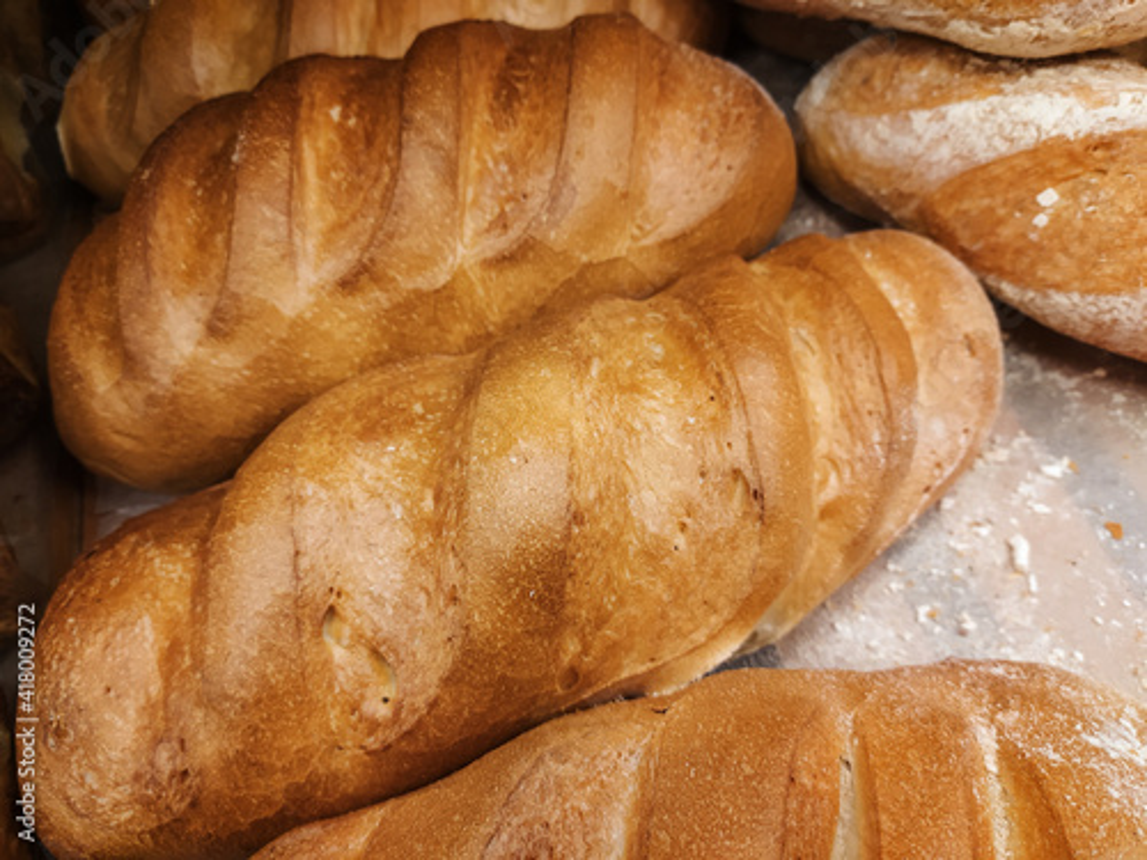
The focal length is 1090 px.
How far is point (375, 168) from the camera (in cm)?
35.4
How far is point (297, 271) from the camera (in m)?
0.349
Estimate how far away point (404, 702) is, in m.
0.306
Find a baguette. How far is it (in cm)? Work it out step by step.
Location: (393, 230)
Edge pixels: (49, 361), (758, 92)
Apparent size = √((758 − 49)² + (361 − 92)²) = 758 px
True size ≈ 25.0 cm
Distance = focal length × true size / apparent size = 1090 × 25.0 / 758 = 35.9 cm
